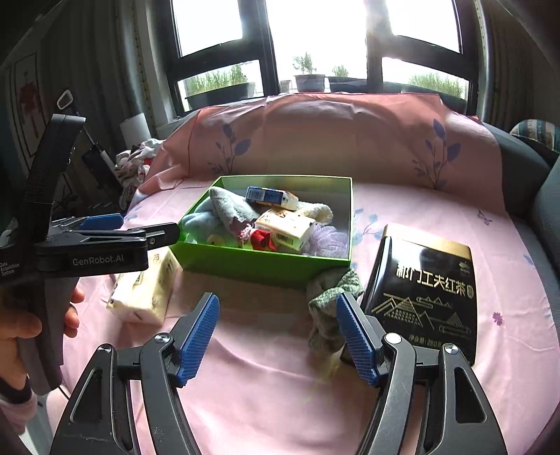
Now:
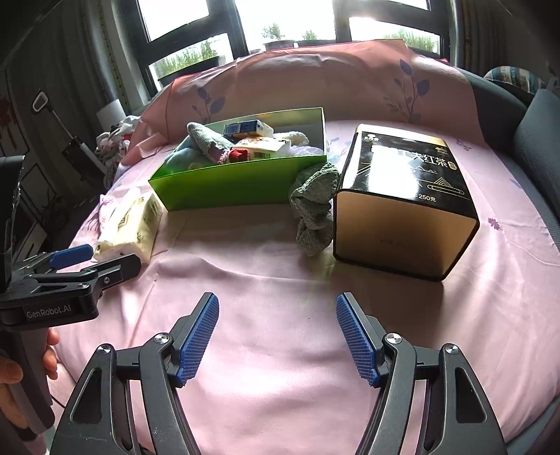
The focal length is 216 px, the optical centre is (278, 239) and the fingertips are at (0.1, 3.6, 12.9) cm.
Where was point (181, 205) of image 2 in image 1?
[197, 268]
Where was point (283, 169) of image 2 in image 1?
[303, 267]
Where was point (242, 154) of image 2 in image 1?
[265, 238]
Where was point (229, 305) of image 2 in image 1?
[238, 388]
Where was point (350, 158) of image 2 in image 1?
[375, 276]
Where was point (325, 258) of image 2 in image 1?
[331, 359]
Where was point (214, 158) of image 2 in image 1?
[235, 232]
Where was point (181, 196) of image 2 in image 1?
[197, 259]
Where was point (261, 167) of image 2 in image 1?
[282, 260]
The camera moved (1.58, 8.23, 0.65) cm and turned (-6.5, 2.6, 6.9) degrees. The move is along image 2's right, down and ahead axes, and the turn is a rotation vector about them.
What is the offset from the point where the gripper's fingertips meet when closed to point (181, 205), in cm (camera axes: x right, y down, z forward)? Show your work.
Same point in image 1: (197, 268)
Lens distortion: too large to triangulate
Depth ≈ 32.3 cm
Right of the camera ≈ -15.7 cm
Down from the camera ≈ -5.5 cm
From the fingertips = (right, down, depth) - fingertips = (-15.7, -5.5, 32.3) - (0.1, 3.6, 12.9) = (-15.8, -9.1, 19.4) cm
Would the fingertips close on that exact spot? no
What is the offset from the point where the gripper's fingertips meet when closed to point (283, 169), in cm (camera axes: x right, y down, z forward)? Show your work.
Same point in image 1: (303, 267)
Lens distortion: small
Without the rotation = (303, 267) rotated by (6.5, -2.6, -6.9) degrees = (295, 240)
Parallax in y = 240 - 169 = 71 px
Pixels from centre = 240 - 239 = 1 px
Depth = (focal length · move down - pixels from centre · move ahead) / parallax = (216 · 8.23 - 1 · 0.65) / 71 = (1777.68 - 0.65) / 71 = 1777.03 / 71 = 25.0 cm
Right of the camera ≈ 0.6 cm
Down from the camera ≈ -8.4 cm
From the fingertips = (right, down, depth) - fingertips = (0.6, -8.4, 25.0) - (0.1, 3.6, 12.9) = (0.5, -12.0, 12.1) cm
Would the fingertips close on that exact spot? no
